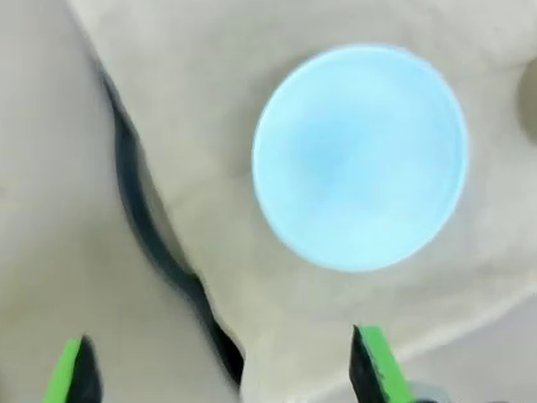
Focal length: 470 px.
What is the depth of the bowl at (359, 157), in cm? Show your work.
True size ≈ 11.3 cm
Edge pixels: (359, 45), (359, 271)
Size in pixels = 271 − 45 = 226 px
Distance from the camera = focal length × true size ÷ size in pixels = 470 × 11.3 ÷ 226 = 23.5 cm
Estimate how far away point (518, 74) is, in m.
0.281
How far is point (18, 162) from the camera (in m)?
0.256
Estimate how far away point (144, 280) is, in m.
0.285
